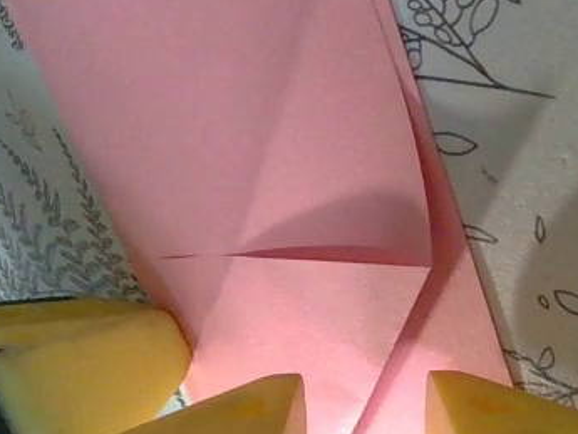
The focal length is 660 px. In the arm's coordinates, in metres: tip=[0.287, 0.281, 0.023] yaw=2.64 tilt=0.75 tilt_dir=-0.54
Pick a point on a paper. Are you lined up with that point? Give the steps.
Paper: pixel (186, 39)
Where the gripper would land if it went straight down: (411, 367)
Gap right in the picture: about -0.046 m
Gap up in the picture: about 0.044 m
Picture right, in the arm's axes = (cos(yaw), sin(yaw)) = (cos(2.64), sin(2.64)) = (-0.877, 0.481)
Picture up, in the arm's axes = (-sin(yaw), cos(yaw)) = (-0.481, -0.877)
Move = gap right * picture right + gap up * picture up = -0.046 * (-0.877, 0.481) + 0.044 * (-0.481, -0.877) = (0.019, -0.061) m
Target = tip + move = (0.287, 0.281) + (0.019, -0.061) = (0.306, 0.220) m
Distance to move = sqrt(0.019^2 + (-0.061)^2) = 0.064 m
Lined up (within 0.02 m)? 0.064 >= 0.02, so no
